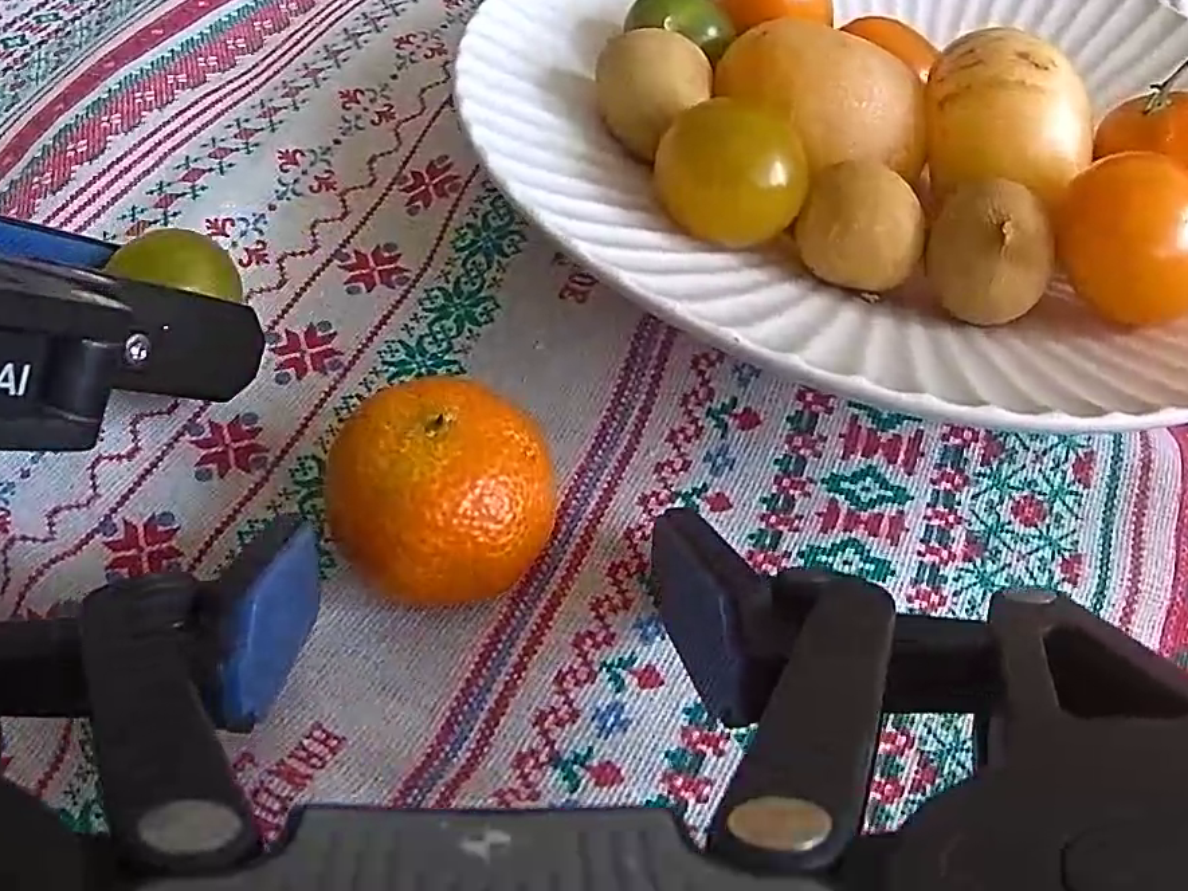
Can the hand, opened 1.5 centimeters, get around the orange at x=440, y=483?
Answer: No.
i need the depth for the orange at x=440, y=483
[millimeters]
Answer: Somewhere near 131 millimeters.
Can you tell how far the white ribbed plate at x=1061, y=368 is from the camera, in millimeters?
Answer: Approximately 153 millimeters.
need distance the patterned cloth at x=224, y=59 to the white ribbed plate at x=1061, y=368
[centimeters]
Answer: About 24.7 centimeters.
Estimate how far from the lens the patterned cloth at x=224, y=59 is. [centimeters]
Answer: About 29.8 centimeters.
